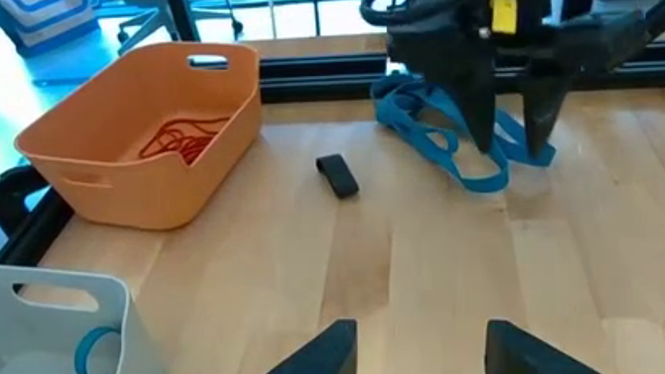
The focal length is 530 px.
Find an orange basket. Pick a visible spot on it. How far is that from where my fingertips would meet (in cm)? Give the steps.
Where the fingertips would meet: at (427, 341), depth ≈ 11.0 cm
Orange basket: at (127, 185), depth ≈ 39.1 cm
Ahead = object depth - fingertip depth = 39.1 - 11.0 = 28.1 cm
Right of the fingertips ≈ -19.9 cm
Down from the fingertips ≈ -6.7 cm
Straight-line distance = √(ahead² + right² + down²) = √(28.1² + (-19.9)² + (-6.7)²) = 35.1 cm
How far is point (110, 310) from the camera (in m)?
0.30
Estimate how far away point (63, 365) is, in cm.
33.6
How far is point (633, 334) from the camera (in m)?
0.33
